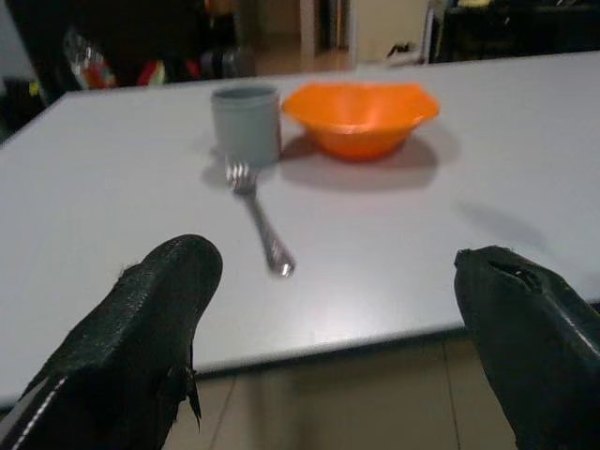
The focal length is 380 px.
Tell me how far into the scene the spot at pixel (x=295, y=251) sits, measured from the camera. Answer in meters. 0.311 meters
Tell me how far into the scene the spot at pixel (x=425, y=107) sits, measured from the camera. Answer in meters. 0.445 meters
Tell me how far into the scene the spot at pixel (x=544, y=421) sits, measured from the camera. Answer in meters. 0.067 meters
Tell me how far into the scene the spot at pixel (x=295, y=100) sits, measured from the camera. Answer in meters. 0.472 meters
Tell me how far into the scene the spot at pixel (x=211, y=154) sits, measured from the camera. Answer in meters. 0.469 meters
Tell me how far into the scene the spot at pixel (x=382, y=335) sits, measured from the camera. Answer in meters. 0.238 meters
